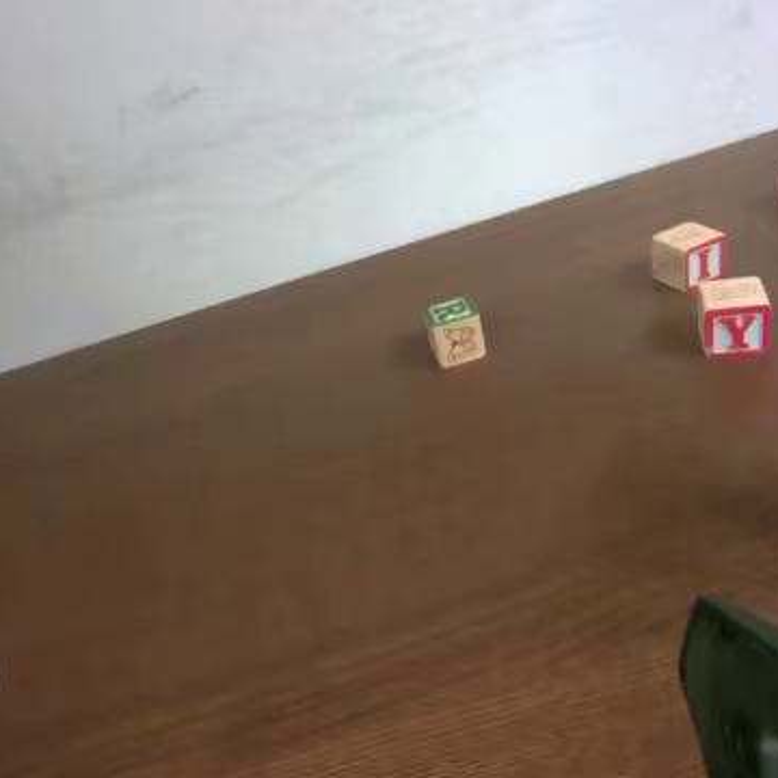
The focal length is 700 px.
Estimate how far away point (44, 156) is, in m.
0.540
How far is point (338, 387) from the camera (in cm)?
45.2
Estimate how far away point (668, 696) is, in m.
0.234
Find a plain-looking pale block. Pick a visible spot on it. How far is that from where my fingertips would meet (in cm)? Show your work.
Where the fingertips would meet: pixel (336, 638), depth: about 9.5 cm
Plain-looking pale block: pixel (690, 251), depth: about 42.0 cm
Forward = object depth - fingertip depth = 42.0 - 9.5 = 32.5 cm
Right of the fingertips: about 20.9 cm
Down from the fingertips: about -11.7 cm
Straight-line distance = sqrt(forward^2 + right^2 + down^2) = sqrt(32.5^2 + 20.9^2 + (-11.7)^2) = 40.4 cm
